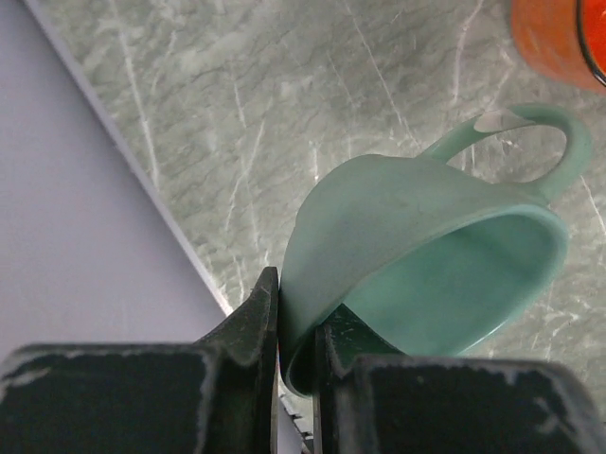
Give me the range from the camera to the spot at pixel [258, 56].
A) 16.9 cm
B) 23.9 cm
B
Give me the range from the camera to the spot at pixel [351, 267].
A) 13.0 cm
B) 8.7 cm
B
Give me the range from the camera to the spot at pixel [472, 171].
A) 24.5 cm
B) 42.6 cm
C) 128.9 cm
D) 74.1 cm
A
